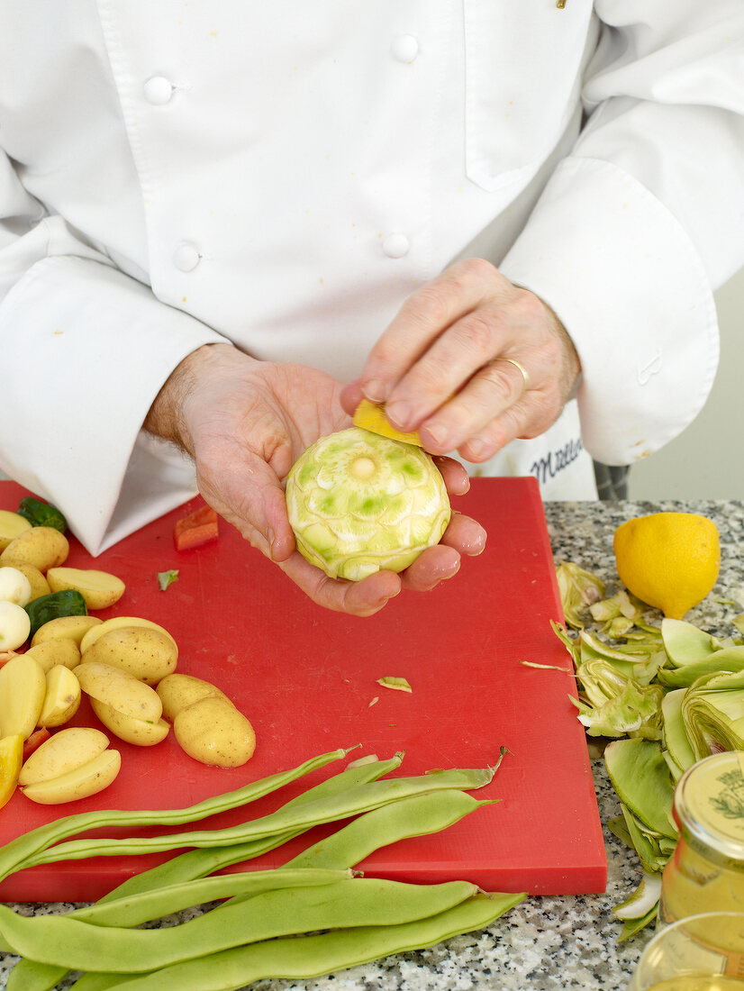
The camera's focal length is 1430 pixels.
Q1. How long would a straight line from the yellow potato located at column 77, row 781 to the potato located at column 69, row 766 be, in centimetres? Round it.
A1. Roughly 1 cm

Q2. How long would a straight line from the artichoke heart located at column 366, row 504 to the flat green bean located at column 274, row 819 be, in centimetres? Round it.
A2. Roughly 16 cm

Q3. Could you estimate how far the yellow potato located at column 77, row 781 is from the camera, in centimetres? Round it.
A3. Roughly 66 cm

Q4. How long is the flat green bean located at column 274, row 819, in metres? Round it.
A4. Roughly 0.21 m

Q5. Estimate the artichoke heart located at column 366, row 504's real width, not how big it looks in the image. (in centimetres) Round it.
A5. Roughly 7 cm

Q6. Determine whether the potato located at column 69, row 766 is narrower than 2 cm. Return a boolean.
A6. False

